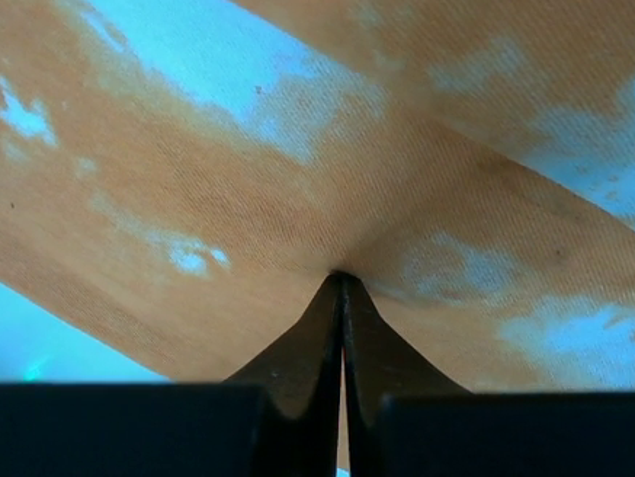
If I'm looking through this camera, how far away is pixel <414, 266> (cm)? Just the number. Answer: 13.7
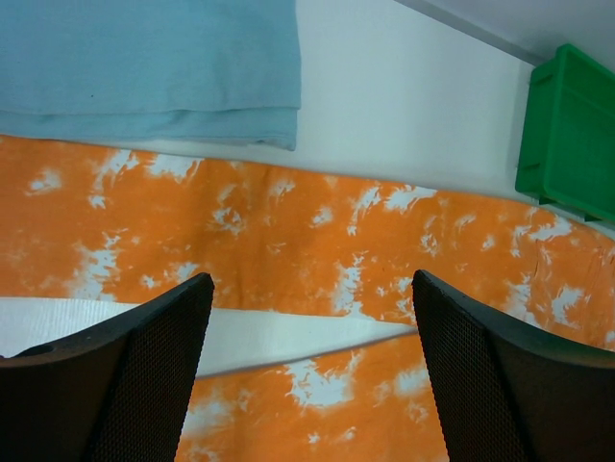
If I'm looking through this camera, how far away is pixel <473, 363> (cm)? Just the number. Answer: 9.2
